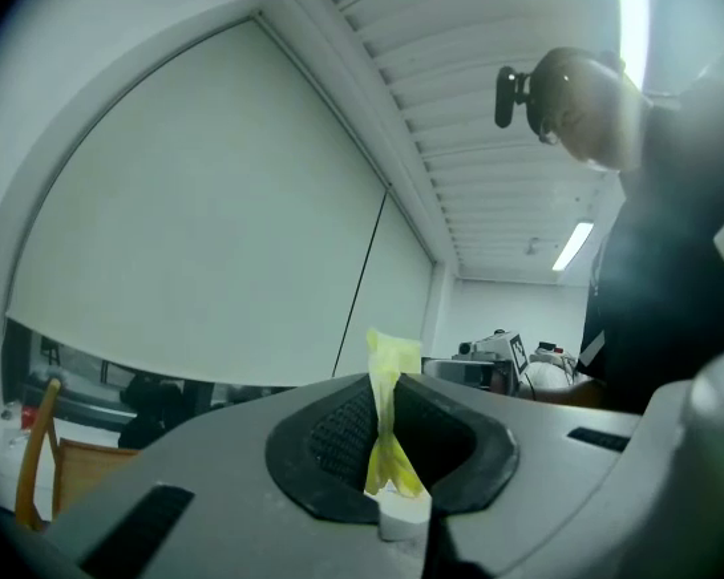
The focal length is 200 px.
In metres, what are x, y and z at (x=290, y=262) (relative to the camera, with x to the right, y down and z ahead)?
(-0.392, -0.146, 1.064)

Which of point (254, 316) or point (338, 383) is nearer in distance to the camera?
point (338, 383)

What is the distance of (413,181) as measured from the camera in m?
1.793

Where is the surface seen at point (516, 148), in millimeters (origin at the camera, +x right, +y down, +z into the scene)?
(1358, -1264, 1238)

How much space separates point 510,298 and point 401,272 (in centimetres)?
250.6

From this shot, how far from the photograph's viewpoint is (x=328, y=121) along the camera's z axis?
44.54 inches

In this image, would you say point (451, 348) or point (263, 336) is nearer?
point (263, 336)

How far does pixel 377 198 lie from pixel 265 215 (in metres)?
1.120

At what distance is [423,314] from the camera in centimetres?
293.4

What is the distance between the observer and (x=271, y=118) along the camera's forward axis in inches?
32.28

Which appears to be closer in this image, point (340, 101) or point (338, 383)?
point (338, 383)

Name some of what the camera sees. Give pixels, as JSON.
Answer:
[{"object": "yellow cloth", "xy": [387, 405]}]

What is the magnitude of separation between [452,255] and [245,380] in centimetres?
330.7

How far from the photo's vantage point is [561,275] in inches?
100.26

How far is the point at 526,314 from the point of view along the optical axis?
292.1 cm

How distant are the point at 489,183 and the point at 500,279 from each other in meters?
2.179

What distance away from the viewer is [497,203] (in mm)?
1945

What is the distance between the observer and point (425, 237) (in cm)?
259.7
